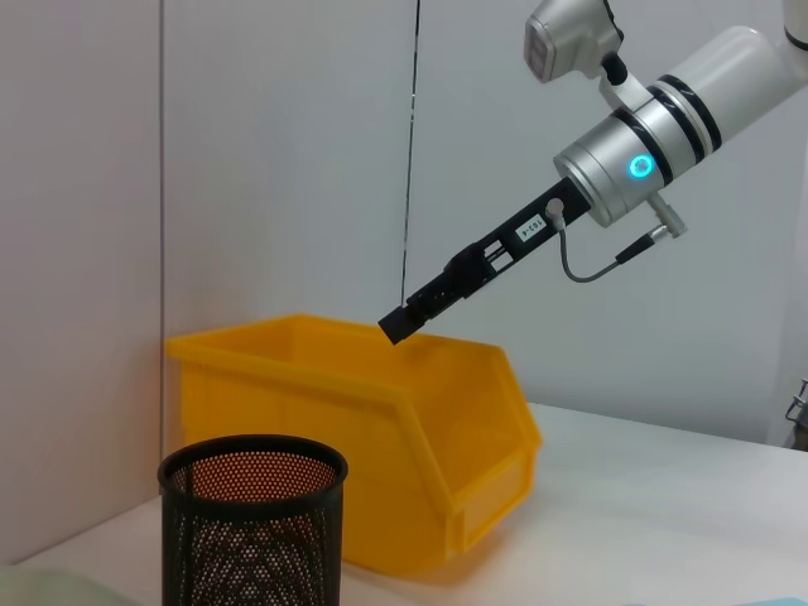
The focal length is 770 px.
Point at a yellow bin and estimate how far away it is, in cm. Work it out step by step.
Pixel: (431, 410)
Opposite edges: (183, 418), (532, 474)
Size in pixels = √((532 − 183)² + (474 − 418)²) = 353 px
True size ≈ 23.5 cm
Distance from the camera = focal length × true size ÷ size in pixels = 770 × 23.5 ÷ 353 = 51.3 cm
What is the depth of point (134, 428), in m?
0.526
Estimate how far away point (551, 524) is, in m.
0.534
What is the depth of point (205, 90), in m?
0.550
